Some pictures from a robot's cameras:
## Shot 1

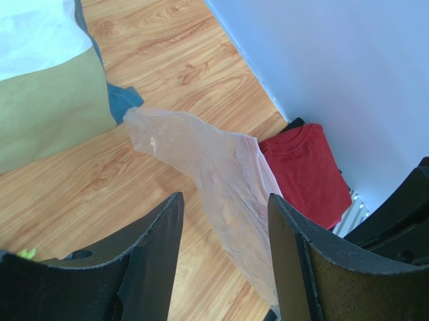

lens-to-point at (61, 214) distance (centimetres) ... 39
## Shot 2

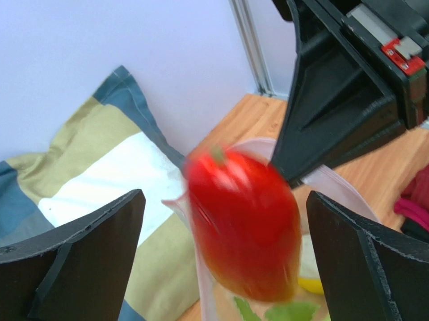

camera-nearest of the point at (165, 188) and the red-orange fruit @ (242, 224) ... red-orange fruit @ (242, 224)
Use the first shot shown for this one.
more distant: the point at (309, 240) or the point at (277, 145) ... point at (277, 145)
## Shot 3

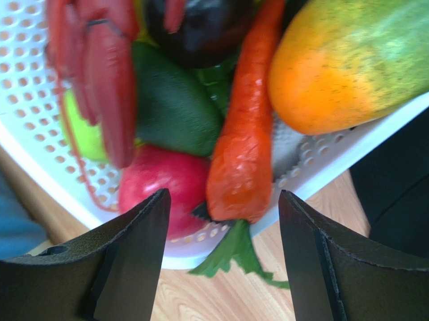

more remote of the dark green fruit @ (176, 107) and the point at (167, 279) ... point at (167, 279)
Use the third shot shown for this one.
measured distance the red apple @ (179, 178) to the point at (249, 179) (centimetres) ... 5
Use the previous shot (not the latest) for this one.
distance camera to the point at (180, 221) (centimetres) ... 42
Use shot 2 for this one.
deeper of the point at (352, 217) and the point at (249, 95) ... point at (249, 95)
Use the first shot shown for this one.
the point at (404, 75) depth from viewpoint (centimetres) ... 52
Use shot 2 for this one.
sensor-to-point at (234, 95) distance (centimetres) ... 78
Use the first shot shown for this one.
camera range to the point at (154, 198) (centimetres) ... 46
